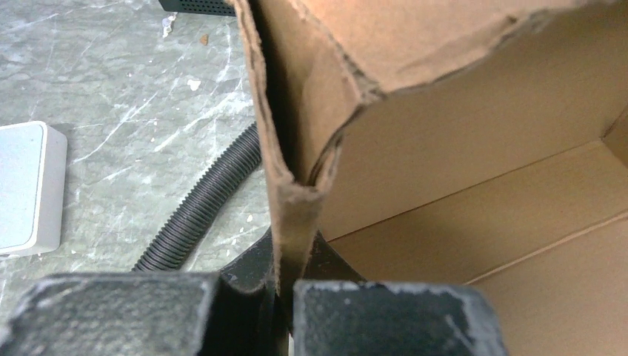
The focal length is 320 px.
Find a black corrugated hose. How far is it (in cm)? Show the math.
Location: (184, 230)
Endpoints: (189, 193), (216, 214)
Apparent size = √((216 - 189)² + (214 - 193)²) = 34 px
Actual size ≈ 2.5 cm
Depth = focal length × actual size / apparent size = 320 × 2.5 / 34 = 23.5 cm
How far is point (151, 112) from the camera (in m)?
0.28
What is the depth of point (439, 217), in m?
0.22
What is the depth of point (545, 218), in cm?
22.2
